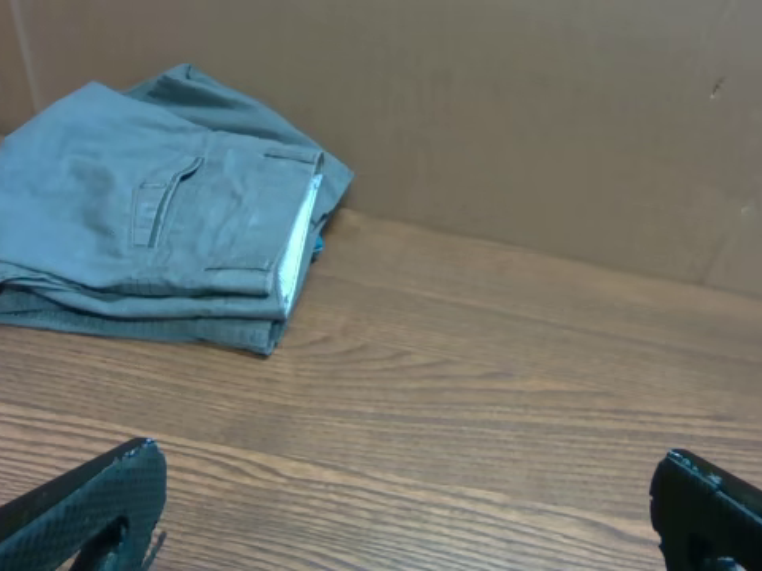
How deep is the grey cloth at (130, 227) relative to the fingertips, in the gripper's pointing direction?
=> around 28.5 cm
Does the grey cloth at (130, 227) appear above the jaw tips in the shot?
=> yes
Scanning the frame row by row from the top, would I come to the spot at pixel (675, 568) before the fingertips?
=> no
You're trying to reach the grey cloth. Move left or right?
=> left
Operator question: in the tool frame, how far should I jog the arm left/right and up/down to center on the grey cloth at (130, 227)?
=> left: 20.6 cm; down: 5.4 cm
